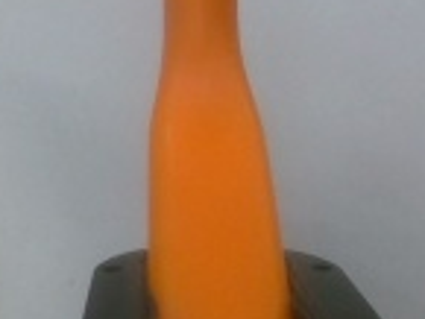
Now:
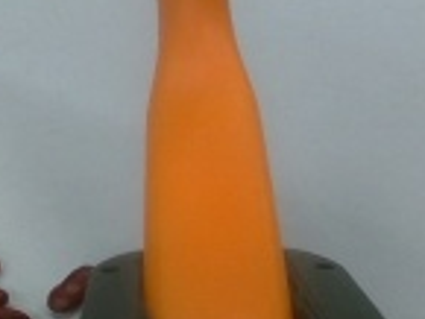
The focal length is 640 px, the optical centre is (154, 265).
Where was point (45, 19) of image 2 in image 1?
out of view
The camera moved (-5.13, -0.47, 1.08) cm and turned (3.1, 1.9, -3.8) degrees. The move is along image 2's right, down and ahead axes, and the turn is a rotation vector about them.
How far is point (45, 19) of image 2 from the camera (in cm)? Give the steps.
Match in image 1: out of view, so can't triangulate
Estimated depth ≈ 24.3 cm
